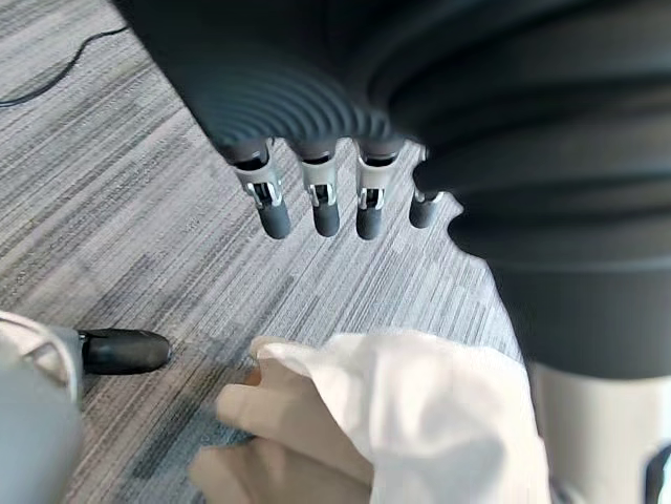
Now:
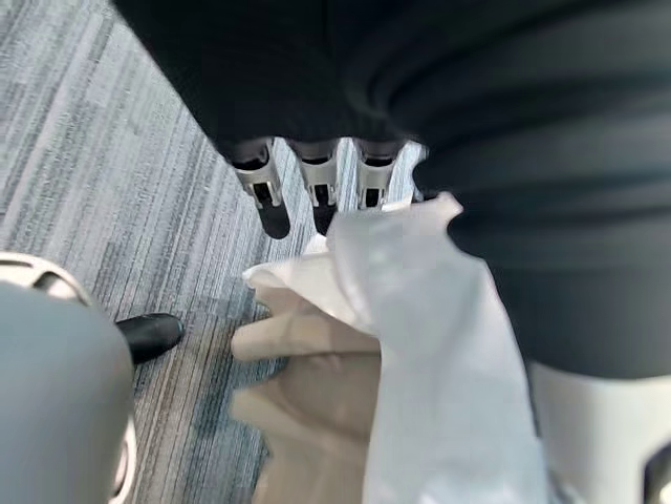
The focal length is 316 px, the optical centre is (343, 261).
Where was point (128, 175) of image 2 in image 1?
[188, 205]
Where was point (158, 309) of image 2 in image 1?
[157, 329]
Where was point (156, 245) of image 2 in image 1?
[184, 271]
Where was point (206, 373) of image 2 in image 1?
[170, 408]
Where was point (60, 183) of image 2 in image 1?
[129, 191]
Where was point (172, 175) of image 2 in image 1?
[225, 218]
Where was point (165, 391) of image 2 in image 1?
[124, 412]
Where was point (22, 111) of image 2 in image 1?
[128, 127]
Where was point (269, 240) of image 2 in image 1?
[281, 301]
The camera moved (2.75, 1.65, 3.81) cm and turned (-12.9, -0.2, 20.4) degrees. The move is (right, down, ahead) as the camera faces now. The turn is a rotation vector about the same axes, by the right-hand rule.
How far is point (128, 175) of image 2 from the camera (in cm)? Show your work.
In image 1: (188, 205)
Lens distortion: small
Without the rotation = (188, 205) rotated by (12.9, 0.2, -20.4) degrees = (159, 191)
Parallax in x = 159 - 128 = 31 px
Pixels from centre = 159 - 343 = -184 px
Depth = (focal length × move right - pixels from centre × move ahead) / parallax = (316 × 2.75 - (-184) × 3.81) / 31 = (869 - (-701.04)) / 31 = 1570.04 / 31 = 50.6 cm
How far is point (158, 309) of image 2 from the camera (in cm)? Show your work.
In image 1: (157, 329)
Lens distortion: small
Without the rotation = (157, 329) rotated by (12.9, 0.2, -20.4) degrees = (188, 315)
Parallax in x = 188 - 158 = 30 px
Pixels from centre = 188 - 343 = -155 px
Depth = (focal length × move right - pixels from centre × move ahead) / parallax = (316 × 2.75 - (-155) × 3.81) / 30 = (869 - (-590.55)) / 30 = 1459.55 / 30 = 48.7 cm
